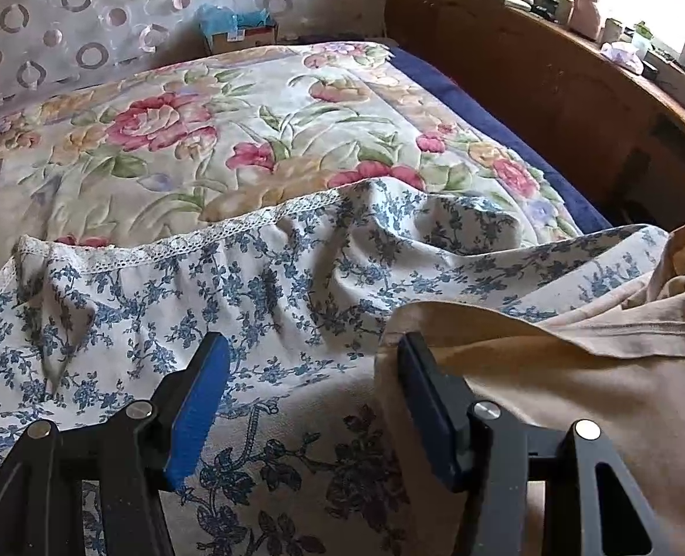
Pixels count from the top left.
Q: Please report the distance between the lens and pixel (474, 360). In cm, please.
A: It's 13.3 centimetres away.
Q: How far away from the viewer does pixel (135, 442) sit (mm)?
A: The camera is 63 millimetres from pixel (135, 442).
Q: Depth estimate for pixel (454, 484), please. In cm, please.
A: About 6.6 centimetres.
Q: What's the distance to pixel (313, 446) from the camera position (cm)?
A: Its depth is about 12.4 centimetres.
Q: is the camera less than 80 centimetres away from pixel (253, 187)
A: Yes.
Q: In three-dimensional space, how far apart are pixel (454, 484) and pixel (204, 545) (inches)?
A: About 3.7 inches apart.
